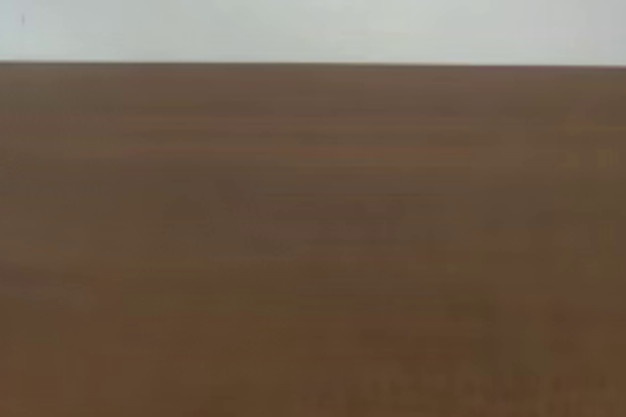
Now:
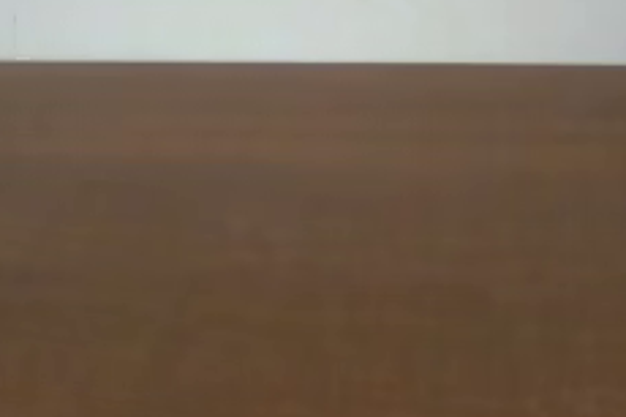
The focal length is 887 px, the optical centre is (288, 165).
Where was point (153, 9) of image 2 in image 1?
[161, 9]
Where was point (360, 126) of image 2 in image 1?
[368, 127]
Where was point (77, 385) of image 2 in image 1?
[85, 386]
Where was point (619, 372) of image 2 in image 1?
out of view
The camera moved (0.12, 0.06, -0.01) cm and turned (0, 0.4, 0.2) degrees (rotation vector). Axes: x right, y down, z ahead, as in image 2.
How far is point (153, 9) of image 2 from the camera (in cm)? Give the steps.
In image 1: (161, 9)
Lens distortion: small
Corrected for the turn = (161, 9) rotated by (0, -0.4, -0.2) degrees = (154, 9)
Disparity in x = 154 - 153 = 1 px, too small to triangulate
Depth by eye ≈ 64.5 cm
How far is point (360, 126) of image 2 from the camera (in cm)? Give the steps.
In image 1: (368, 127)
Lens distortion: small
Corrected for the turn = (368, 127) rotated by (0, -0.4, -0.2) degrees = (362, 127)
Disparity in x = 362 - 360 = 2 px, too small to triangulate
Depth by eye ≈ 54.6 cm
